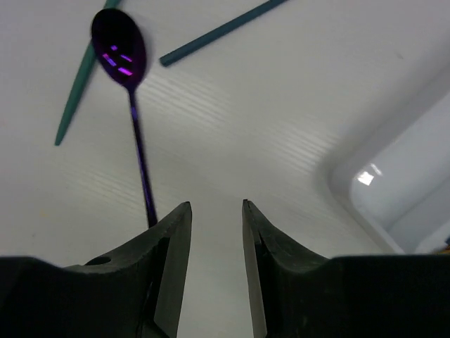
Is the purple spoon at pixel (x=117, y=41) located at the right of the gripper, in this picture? No.
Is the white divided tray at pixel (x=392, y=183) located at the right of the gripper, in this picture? Yes.
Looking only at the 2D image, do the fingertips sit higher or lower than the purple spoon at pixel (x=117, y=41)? Lower.
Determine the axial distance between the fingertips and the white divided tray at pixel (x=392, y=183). 5.6 cm.
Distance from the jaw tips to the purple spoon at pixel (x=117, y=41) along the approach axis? 12.4 cm.
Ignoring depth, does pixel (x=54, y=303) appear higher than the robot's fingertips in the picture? No.
